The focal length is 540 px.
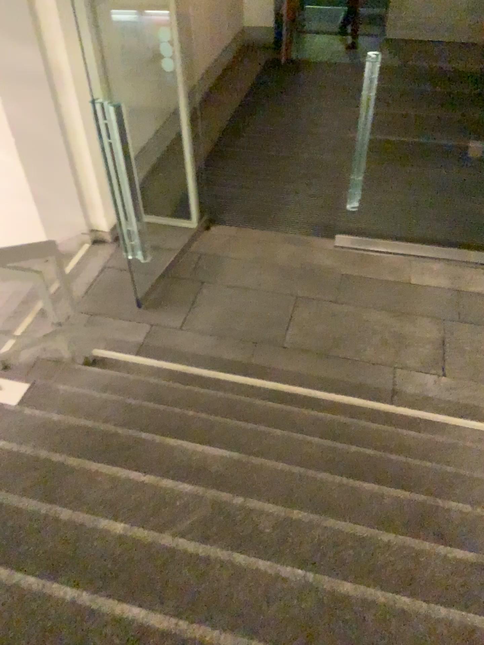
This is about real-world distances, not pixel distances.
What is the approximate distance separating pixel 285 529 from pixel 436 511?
0.69 m

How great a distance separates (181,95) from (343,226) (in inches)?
70.8

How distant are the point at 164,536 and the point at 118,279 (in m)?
2.84

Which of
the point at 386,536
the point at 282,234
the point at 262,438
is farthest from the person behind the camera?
the point at 282,234

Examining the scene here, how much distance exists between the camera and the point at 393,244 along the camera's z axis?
15.2ft

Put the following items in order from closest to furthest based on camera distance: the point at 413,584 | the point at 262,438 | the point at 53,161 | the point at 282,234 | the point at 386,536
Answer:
the point at 413,584 < the point at 386,536 < the point at 262,438 < the point at 53,161 < the point at 282,234

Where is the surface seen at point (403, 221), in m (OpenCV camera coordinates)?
(1.47, -0.85, 4.88)

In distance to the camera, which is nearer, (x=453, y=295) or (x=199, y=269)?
(x=453, y=295)

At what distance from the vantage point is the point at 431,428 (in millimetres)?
2971

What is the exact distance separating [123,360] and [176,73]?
2123 millimetres

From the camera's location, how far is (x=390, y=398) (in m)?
3.34

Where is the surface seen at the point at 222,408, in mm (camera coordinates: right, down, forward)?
(-107, 519, 3025)

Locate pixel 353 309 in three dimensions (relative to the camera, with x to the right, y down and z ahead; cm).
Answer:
(85, -4, 407)

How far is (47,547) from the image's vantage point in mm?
1811

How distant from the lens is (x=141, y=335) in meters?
3.91

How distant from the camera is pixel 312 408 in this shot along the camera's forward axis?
3135 millimetres

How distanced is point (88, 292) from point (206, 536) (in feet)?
9.07

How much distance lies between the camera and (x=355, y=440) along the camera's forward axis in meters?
2.78

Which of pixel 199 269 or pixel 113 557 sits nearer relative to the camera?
pixel 113 557

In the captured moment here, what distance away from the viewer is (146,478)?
225 cm

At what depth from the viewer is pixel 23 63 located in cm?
379

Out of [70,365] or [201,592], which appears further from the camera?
[70,365]

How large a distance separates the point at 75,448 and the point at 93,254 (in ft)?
8.42
